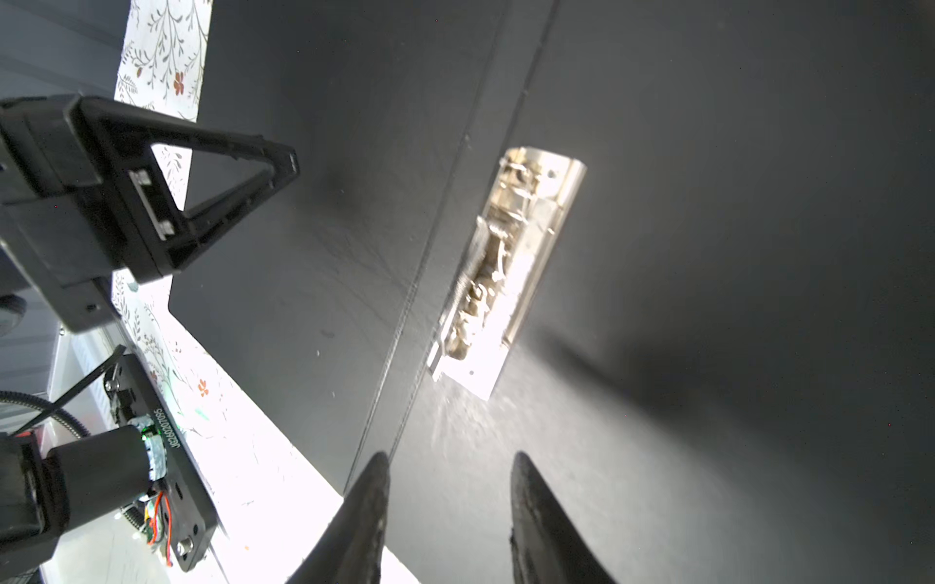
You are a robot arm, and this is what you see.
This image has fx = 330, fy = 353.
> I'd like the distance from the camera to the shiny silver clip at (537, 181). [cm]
13.2 cm.
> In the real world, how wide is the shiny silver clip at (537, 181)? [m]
0.035 m.
